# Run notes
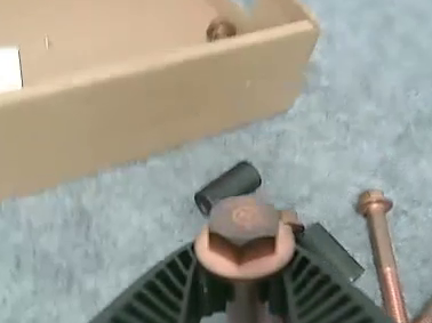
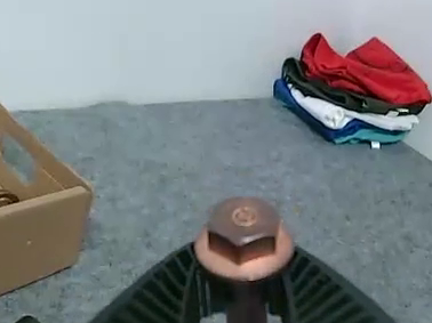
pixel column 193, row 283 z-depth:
0.113 m
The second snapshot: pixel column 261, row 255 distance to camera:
0.115 m
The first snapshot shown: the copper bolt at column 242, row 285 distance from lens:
0.113 m
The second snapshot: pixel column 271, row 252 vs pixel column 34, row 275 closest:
pixel column 271, row 252
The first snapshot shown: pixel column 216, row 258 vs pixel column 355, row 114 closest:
pixel column 216, row 258
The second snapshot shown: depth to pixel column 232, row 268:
0.113 m
